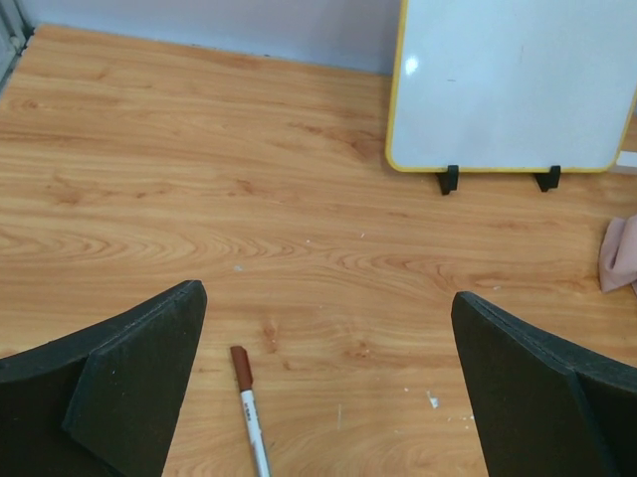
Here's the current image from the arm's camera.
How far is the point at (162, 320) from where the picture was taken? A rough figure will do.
11 cm
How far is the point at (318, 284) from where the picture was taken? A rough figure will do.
45 cm
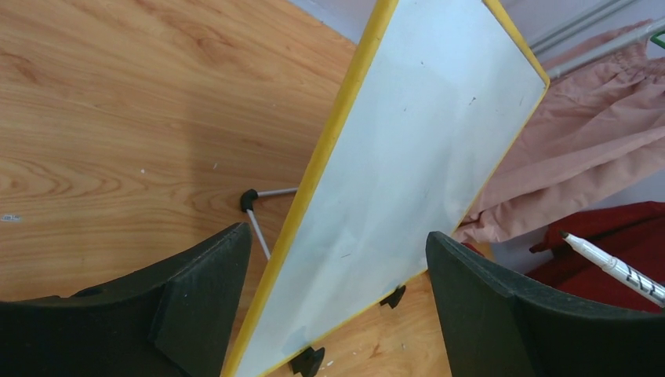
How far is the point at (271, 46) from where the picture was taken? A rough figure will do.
44 cm
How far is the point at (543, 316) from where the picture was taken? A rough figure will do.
6 cm
